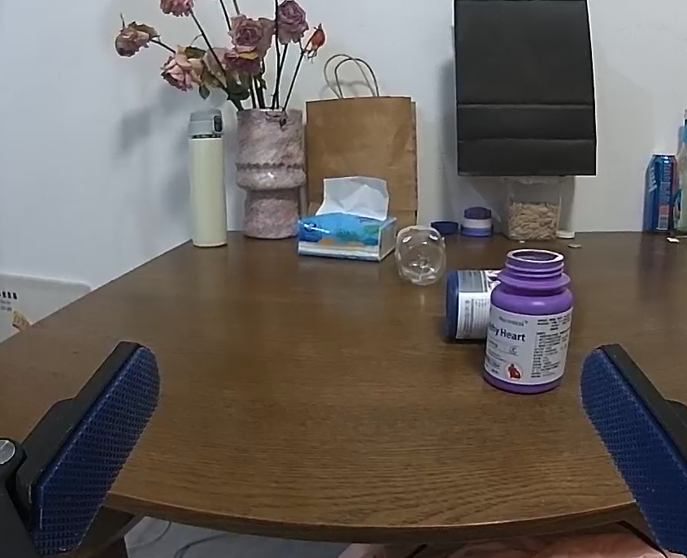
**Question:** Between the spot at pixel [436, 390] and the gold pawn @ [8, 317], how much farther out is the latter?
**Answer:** Not visible

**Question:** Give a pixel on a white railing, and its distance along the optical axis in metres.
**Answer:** Not in view

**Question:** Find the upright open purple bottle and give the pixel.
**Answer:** [526, 325]

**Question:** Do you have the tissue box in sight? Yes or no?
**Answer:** Yes

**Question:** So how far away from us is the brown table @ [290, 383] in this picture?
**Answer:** About 0.384 meters

